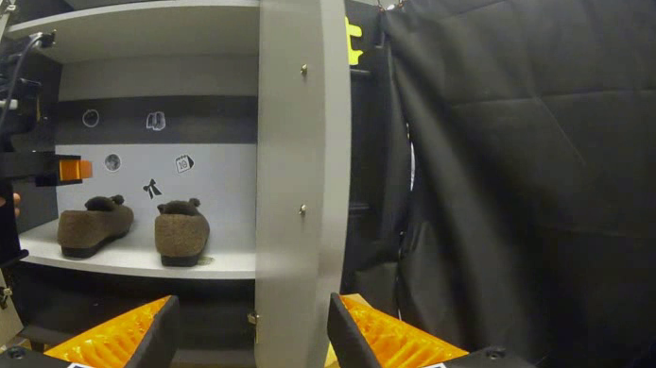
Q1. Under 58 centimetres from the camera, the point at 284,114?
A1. yes

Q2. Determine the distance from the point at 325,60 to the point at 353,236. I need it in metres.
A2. About 1.068 metres, straight-line.

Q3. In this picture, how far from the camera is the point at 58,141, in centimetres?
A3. The point at 58,141 sits about 49.4 centimetres away.

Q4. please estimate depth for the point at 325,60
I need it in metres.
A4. Depth: 0.154 metres.

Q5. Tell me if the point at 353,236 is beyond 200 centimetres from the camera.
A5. no

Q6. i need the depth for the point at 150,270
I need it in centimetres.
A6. I'd say 36.6 centimetres.

